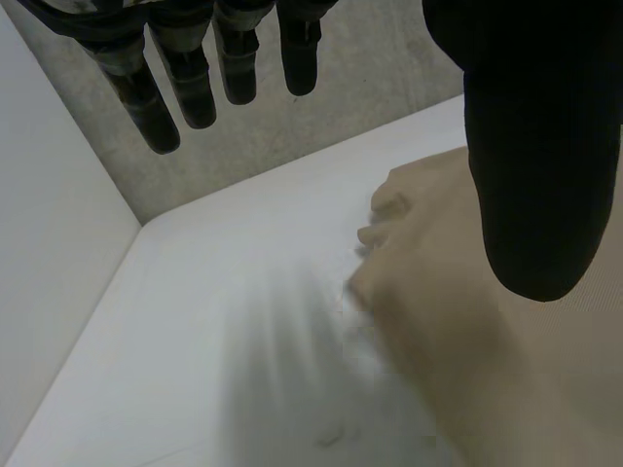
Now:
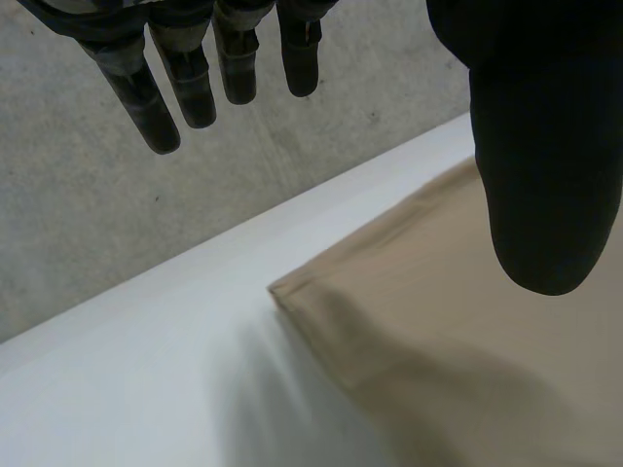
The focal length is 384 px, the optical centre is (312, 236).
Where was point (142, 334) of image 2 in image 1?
[300, 213]
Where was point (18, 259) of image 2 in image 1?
[180, 143]
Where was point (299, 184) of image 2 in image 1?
[425, 97]
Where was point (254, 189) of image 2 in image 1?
[382, 99]
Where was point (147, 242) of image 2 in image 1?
[282, 140]
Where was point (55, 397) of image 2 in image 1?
[240, 251]
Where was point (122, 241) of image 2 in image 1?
[262, 137]
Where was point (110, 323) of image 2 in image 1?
[263, 204]
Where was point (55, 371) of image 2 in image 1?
[229, 234]
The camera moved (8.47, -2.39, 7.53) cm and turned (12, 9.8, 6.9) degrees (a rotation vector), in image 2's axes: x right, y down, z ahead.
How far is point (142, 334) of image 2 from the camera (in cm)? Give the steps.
Match in image 1: (300, 213)
Lens distortion: small
With the camera's turn undone = (300, 213) rotated by (-12, -9.8, -6.9) degrees = (235, 300)
Shift in x = 235 - 142 = 93 px
Pixels from centre = 235 - 312 = -77 px
Depth = (focal length * move right - pixels from centre * move ahead) / shift = (384 * 8.47 - (-77) * 7.53) / 93 = (3252.48 - (-579.81)) / 93 = 3832.29 / 93 = 41.2 cm
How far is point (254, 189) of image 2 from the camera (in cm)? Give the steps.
Match in image 1: (382, 99)
Lens distortion: small
With the camera's turn undone = (382, 99) rotated by (-12, -9.8, -6.9) degrees = (303, 183)
Shift in x = 303 - 254 = 49 px
Pixels from centre = 303 - 312 = -9 px
Depth = (focal length * move right - pixels from centre * move ahead) / shift = (384 * 8.47 - (-9) * 7.53) / 49 = (3252.48 - (-67.77)) / 49 = 3320.25 / 49 = 67.8 cm
